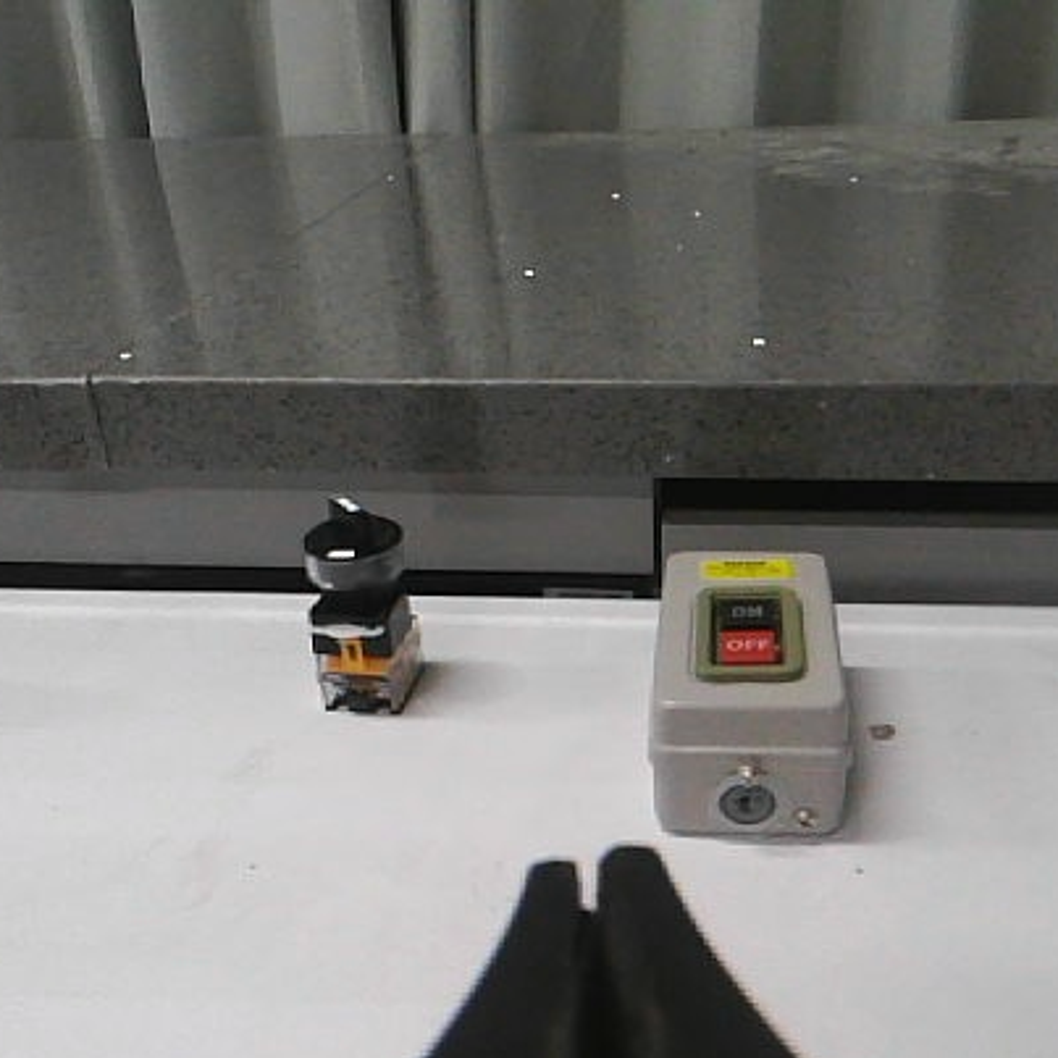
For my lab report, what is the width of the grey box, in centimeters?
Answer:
5.7 cm
